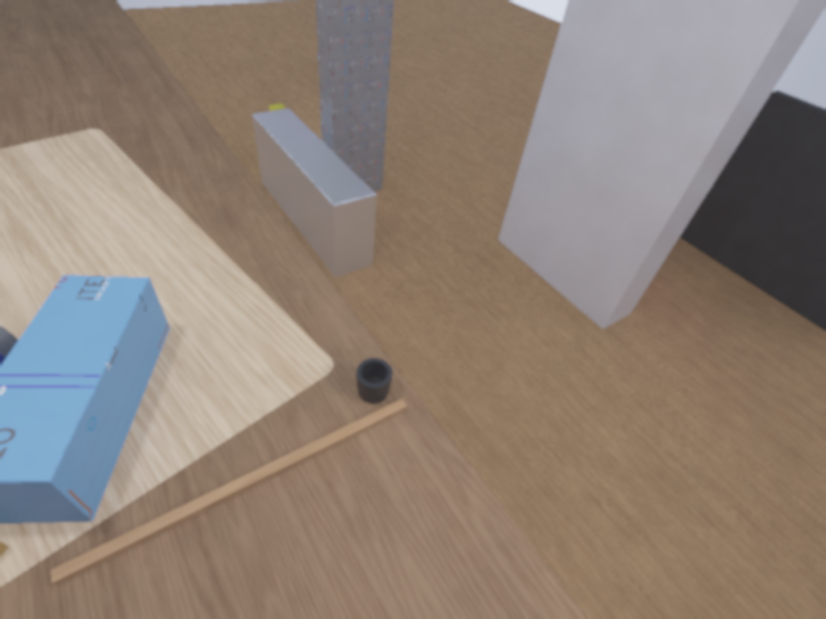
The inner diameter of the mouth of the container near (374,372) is 0.023 m.
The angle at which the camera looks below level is 46°.
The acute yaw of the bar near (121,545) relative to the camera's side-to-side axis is 33°.
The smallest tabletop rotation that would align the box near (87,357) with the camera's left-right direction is 87°.
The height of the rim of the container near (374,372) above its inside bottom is 0.021 m.
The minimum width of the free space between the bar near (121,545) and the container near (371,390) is 0.008 m.
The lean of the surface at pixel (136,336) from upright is 0°.
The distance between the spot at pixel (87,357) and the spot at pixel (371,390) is 0.210 m.
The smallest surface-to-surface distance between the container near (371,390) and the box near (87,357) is 0.177 m.
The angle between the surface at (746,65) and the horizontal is 90°.
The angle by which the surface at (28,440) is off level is 0°.
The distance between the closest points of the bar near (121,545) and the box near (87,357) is 0.022 m.
